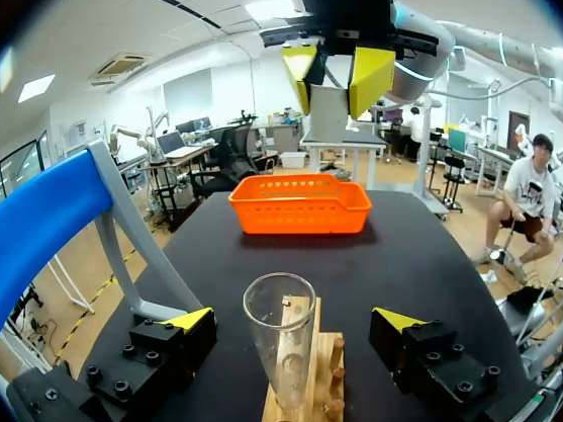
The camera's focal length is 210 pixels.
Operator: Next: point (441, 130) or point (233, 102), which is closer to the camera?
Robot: point (441, 130)
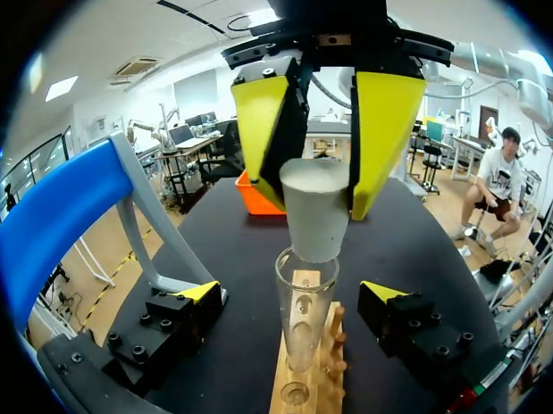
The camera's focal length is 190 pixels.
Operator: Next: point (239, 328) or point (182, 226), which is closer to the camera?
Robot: point (239, 328)
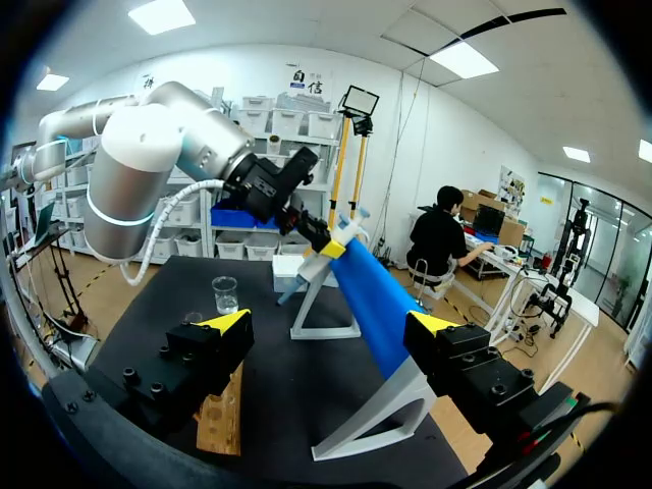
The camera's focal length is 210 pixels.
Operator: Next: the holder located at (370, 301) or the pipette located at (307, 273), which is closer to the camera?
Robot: holder
